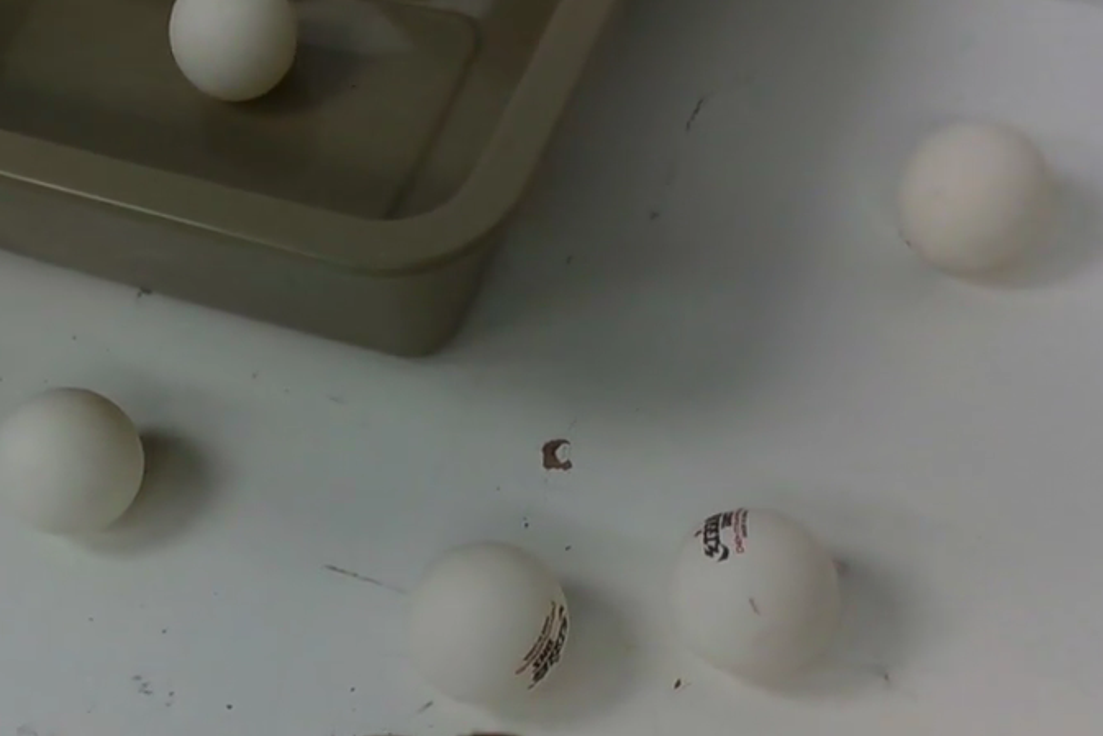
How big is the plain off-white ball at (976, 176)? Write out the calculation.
Physical span ≈ 3.9 cm
Opposite edges: (976, 123), (976, 272)
Apparent span = 272 - 123 = 149 px
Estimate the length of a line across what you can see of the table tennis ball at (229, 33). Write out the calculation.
Physical span ≈ 3.9 cm
Opposite edges: (169, 33), (295, 33)
Apparent span = 295 - 169 = 126 px
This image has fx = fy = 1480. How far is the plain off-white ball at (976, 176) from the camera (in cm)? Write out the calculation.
Distance from the camera = focal length · physical span / apparent span = 1480 · 3.9 / 149 = 38.7 cm
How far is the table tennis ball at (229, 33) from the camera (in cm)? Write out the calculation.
Distance from the camera = focal length · physical span / apparent span = 1480 · 3.9 / 126 = 45.8 cm
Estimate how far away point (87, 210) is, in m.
0.390
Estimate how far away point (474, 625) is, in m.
0.347
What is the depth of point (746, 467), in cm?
39.8
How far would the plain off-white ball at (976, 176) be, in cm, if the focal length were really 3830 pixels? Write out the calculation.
Distance from the camera = focal length · physical span / apparent span = 3830 · 3.9 / 149 = 100.2 cm
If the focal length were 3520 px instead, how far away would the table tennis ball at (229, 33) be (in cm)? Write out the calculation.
Distance from the camera = focal length · physical span / apparent span = 3520 · 3.9 / 126 = 109.0 cm
